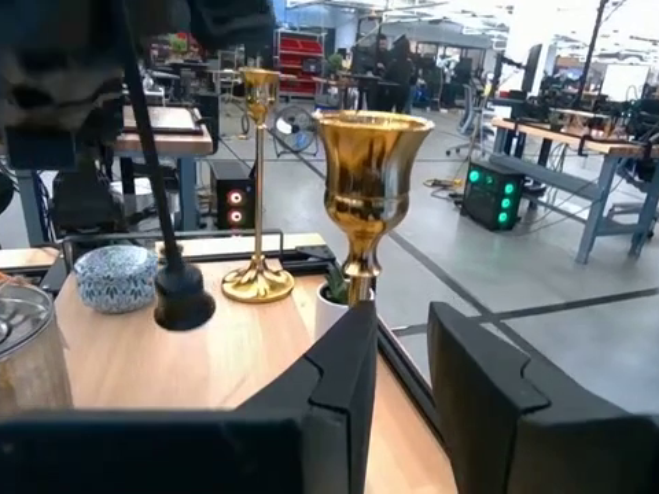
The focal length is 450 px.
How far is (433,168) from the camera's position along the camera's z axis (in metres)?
5.234

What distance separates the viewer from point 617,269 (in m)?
2.929

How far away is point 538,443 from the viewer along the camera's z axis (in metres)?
0.054

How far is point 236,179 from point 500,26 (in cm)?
389.0

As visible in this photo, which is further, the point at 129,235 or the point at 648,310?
the point at 648,310

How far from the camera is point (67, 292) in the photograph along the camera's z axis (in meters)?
0.400

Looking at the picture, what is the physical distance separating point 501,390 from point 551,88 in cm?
444.3

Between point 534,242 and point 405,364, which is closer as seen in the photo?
point 405,364

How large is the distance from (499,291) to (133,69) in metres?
2.632

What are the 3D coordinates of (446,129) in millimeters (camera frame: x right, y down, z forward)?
(1566, -1558, 5783)

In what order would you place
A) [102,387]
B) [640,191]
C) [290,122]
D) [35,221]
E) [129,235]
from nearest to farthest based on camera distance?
1. [102,387]
2. [129,235]
3. [35,221]
4. [640,191]
5. [290,122]

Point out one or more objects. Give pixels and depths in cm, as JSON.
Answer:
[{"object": "raised shelf", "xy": [133, 364], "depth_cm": 31.7}, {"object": "blue-grey candle", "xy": [118, 275], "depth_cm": 36.0}]

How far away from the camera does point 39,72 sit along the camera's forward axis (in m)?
0.196

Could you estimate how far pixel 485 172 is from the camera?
352.5 cm

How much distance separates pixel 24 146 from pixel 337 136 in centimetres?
23.2

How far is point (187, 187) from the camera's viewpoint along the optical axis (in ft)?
6.397

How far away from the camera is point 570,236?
3.470 m

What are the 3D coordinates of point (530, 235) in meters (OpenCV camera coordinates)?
(1.622, -0.095, 3.458)
